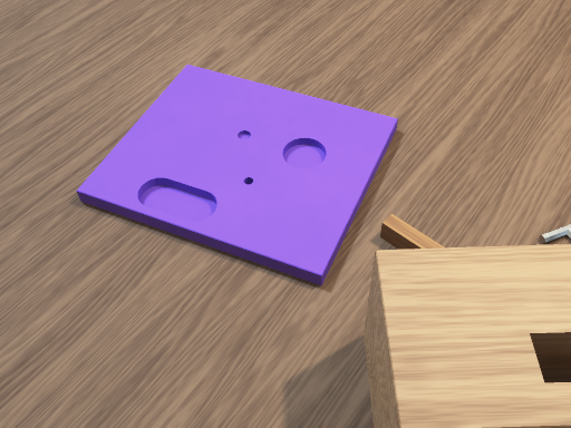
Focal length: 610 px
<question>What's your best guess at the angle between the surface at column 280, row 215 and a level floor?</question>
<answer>0 deg.</answer>
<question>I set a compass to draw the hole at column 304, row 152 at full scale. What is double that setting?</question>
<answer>0.028 meters.</answer>
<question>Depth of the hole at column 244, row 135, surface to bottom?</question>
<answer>0.003 meters.</answer>
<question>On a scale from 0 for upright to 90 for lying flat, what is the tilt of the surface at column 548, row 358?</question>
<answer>0 deg.</answer>
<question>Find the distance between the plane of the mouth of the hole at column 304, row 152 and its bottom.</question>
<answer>0.006 meters.</answer>
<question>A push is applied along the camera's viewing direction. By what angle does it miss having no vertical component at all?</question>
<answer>50 deg.</answer>
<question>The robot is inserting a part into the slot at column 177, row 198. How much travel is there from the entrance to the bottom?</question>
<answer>0.007 meters.</answer>
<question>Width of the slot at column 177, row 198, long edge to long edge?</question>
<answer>0.025 meters.</answer>
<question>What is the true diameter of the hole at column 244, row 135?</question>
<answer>0.009 meters.</answer>
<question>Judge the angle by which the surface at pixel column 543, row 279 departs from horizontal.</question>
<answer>0 deg.</answer>
